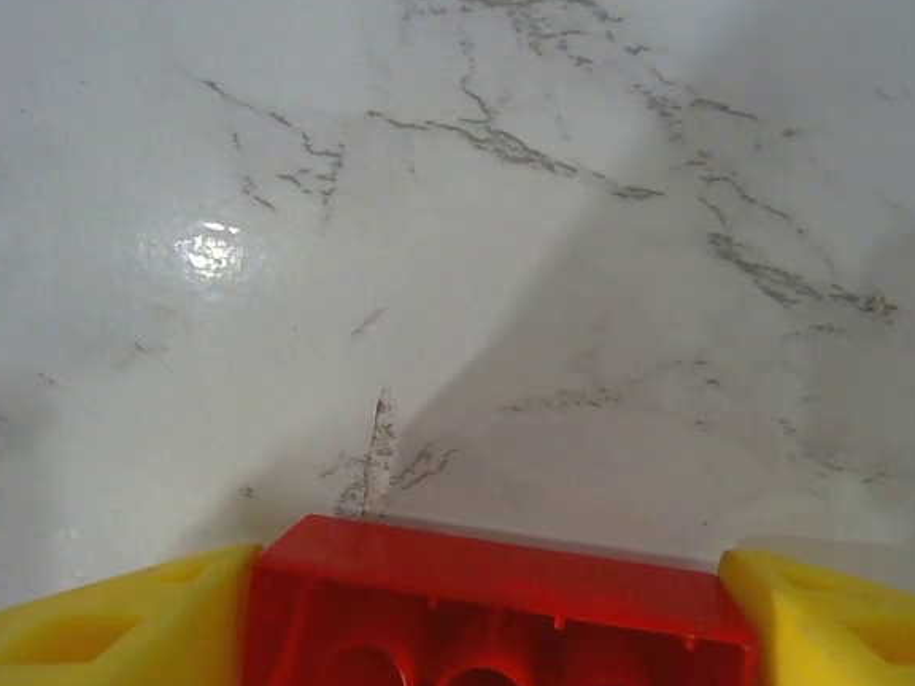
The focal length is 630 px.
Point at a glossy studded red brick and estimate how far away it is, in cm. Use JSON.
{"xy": [375, 620], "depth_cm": 8.4}
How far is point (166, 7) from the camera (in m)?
0.102
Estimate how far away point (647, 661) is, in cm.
8.3
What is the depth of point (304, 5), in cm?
10.0
